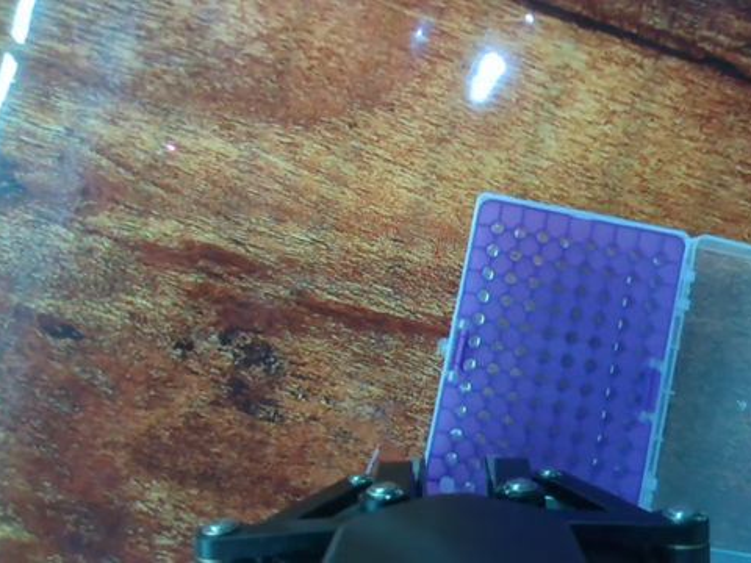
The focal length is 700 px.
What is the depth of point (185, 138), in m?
0.321
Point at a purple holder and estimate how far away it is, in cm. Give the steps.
Location: (570, 283)
Edge pixels: (450, 342), (659, 382)
Span in pixels = sqrt((659 - 450)**2 + (382 - 342)**2) = 213 px
True span ~ 7.9 cm
Depth = focal length * true span / span in pixels = 700 * 7.9 / 213 = 26.0 cm
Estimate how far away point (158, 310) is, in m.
0.317
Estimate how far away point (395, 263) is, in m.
0.316
